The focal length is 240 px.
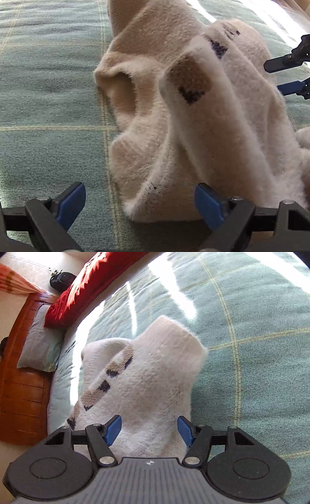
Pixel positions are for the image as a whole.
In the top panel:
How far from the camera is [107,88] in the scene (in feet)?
0.93

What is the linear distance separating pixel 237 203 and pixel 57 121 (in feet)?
0.70

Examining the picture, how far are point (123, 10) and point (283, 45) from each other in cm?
41.8

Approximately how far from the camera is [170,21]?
0.26 meters

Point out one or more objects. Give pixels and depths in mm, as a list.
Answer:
- green checked bedspread [1,94]: 245 mm

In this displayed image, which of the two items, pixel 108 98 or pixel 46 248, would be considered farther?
pixel 108 98

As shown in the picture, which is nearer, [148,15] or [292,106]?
[148,15]

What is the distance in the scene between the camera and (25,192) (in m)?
0.20

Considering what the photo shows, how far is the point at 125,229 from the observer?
20.7 cm

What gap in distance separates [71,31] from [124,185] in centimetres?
26.2

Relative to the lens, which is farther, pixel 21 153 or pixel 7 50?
pixel 7 50

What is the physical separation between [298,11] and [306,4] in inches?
51.08

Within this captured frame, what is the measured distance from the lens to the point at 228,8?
51.8cm

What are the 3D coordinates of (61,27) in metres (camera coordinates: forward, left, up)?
(0.336, 0.151, 0.162)

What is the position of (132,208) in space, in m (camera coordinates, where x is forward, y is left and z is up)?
(0.191, 0.019, -0.071)

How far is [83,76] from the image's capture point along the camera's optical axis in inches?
11.51

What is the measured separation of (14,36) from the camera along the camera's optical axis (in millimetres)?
303

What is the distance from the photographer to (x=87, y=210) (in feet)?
0.68
